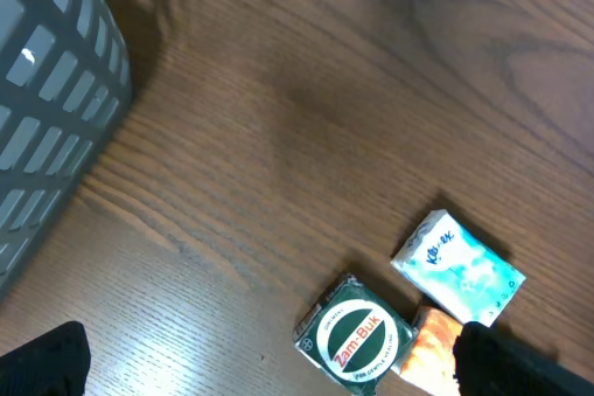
Edge to edge, the green Zam-Buk tin spans 6.5 centimetres.
In this image, the depth of the green Zam-Buk tin is roughly 26.0 centimetres.
